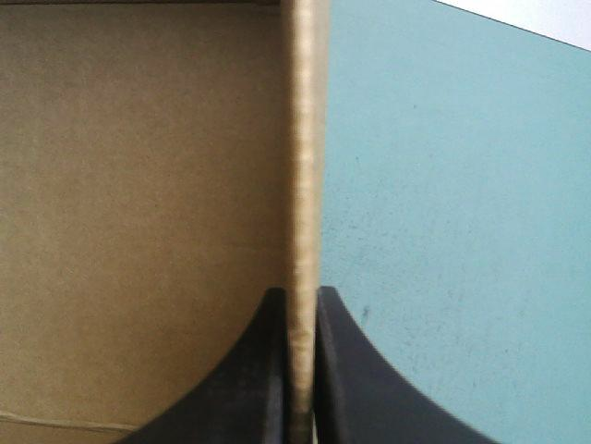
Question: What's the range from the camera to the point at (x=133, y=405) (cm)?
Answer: 18.5 cm

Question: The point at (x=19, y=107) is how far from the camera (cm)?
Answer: 17.0 cm

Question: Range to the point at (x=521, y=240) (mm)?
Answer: 452 mm

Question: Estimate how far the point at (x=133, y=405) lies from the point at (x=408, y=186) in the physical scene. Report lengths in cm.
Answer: 33.2 cm

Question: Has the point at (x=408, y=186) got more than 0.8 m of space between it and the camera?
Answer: no

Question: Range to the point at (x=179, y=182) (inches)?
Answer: 6.8 in

